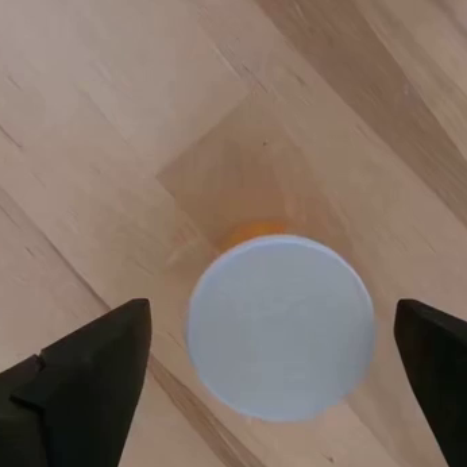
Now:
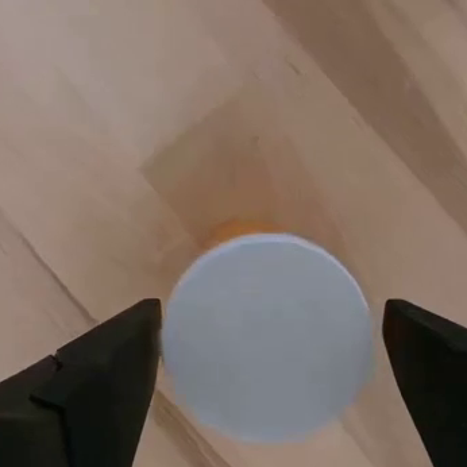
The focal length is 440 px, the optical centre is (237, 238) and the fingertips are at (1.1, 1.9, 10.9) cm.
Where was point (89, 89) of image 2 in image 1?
[106, 103]
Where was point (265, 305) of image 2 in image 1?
[278, 301]
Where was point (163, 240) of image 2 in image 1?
[181, 243]
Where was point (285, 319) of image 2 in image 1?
[296, 313]
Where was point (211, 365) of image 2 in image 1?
[232, 354]
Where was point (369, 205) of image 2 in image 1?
[373, 205]
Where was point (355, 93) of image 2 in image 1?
[356, 100]
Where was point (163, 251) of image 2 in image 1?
[182, 254]
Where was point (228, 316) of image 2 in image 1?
[246, 312]
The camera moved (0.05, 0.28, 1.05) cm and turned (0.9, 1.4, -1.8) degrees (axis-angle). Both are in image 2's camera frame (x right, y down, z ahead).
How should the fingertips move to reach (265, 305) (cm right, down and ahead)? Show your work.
Same point in image 1: (278, 301)
Lens distortion: small
Corrected for the turn = (278, 301) rotated by (-0.9, -1.4, 1.8) degrees = (265, 309)
Shift in y = 309 - 305 = 4 px, too small to triangulate
Depth by eye ≈ 8.9 cm
Right of the camera = (x - centre x) × depth / focal length = (265 - 237) × 8.9 / 440 = 0.6 cm
Down from the camera = (y - centre y) × depth / focal length = (305 - 238) × 8.9 / 440 = 1.4 cm
Offset = (right, down, depth) - fingertips = (0.6, 1.4, 8.9) - (1.1, 1.9, 10.9) = (-0.5, -0.5, -2.0) cm
Is that point where the fingertips would close? maybe
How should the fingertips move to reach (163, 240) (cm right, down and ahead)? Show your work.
Same point in image 1: (181, 243)
Lens distortion: small
Corrected for the turn = (181, 243) rotated by (-0.9, -1.4, 1.8) degrees = (170, 248)
Shift in y = 248 - 240 = 8 px, too small to triangulate
Depth by eye ≈ 15.4 cm
Right of the camera = (x - centre x) × depth / focal length = (163 - 237) × 15.4 / 440 = -2.6 cm
Down from the camera = (y - centre y) × depth / focal length = (240 - 238) × 15.4 / 440 = 0.1 cm
Offset = (right, down, depth) - fingertips = (-2.6, 0.1, 15.4) - (1.1, 1.9, 10.9) = (-3.7, -1.8, 4.5) cm
Is that point where the fingertips would close? no
